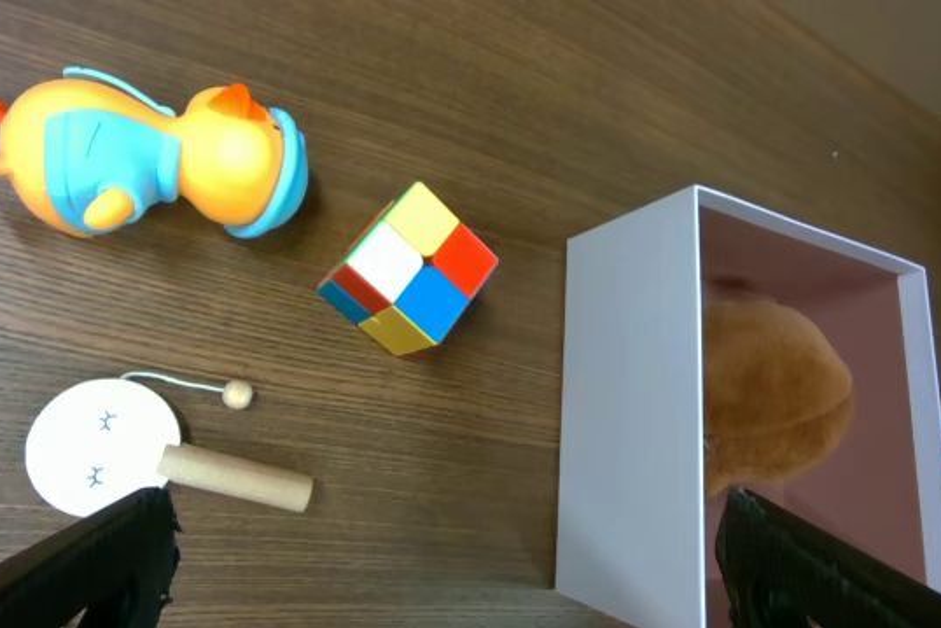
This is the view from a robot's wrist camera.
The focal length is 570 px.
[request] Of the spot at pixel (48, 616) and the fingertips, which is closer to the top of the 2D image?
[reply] the fingertips
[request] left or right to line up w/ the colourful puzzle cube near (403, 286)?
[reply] left
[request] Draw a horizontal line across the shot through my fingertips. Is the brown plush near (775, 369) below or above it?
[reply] above
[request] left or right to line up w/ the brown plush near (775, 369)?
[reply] right
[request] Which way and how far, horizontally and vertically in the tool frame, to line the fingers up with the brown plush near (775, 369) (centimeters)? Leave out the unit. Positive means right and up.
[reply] (15.7, -7.0)
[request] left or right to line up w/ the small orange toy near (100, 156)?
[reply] left
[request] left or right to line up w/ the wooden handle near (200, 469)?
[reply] left
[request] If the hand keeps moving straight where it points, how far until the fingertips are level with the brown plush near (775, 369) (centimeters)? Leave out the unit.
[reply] 16.1
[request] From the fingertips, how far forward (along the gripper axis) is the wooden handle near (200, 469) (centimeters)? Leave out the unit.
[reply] 9.7
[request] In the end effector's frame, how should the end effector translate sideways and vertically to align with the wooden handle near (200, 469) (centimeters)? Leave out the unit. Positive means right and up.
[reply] (-9.4, -7.5)
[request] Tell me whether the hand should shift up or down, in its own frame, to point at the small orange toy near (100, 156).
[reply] up
